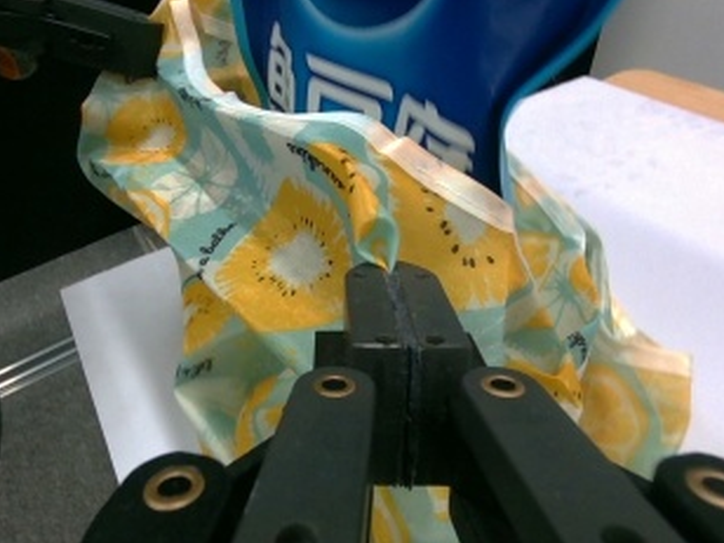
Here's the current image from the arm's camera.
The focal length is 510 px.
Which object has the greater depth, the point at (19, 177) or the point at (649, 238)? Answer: The point at (19, 177)
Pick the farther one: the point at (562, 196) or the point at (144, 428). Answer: The point at (562, 196)
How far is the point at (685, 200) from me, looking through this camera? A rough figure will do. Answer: 35 centimeters
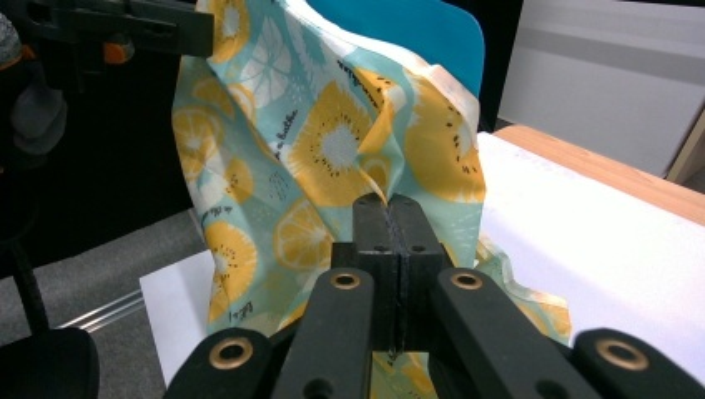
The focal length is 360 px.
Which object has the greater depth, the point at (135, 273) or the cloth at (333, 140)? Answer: The point at (135, 273)
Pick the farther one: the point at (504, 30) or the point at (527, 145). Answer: The point at (504, 30)
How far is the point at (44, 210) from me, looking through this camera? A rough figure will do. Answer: 109 centimeters
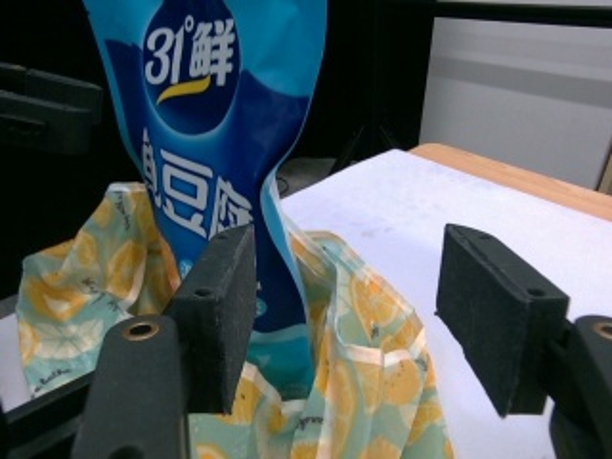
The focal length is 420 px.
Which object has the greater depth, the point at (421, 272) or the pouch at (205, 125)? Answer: The point at (421, 272)
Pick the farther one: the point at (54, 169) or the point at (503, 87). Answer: The point at (503, 87)
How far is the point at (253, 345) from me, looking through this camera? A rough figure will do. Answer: 21 centimeters
